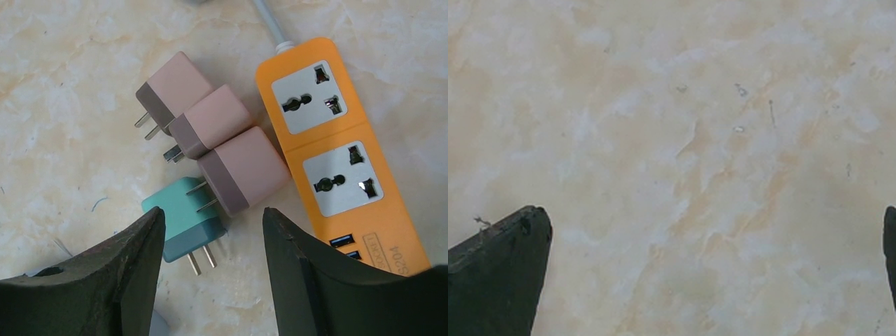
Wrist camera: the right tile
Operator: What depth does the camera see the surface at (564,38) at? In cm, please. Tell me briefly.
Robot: About 40.0 centimetres from the camera.
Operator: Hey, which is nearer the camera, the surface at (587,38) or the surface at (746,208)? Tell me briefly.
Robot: The surface at (746,208).
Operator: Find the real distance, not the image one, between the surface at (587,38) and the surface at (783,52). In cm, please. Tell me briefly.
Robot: Around 13.5 centimetres.
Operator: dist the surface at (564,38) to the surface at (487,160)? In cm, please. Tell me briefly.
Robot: 9.8 centimetres
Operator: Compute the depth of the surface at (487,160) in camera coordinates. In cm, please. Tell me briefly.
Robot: I'd say 39.0 centimetres.
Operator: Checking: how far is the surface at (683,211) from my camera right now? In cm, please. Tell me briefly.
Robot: I'd say 34.0 centimetres.
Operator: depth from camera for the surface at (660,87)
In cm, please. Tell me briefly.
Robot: About 36.7 centimetres.
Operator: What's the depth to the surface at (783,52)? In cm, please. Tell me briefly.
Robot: It's about 34.8 centimetres away.
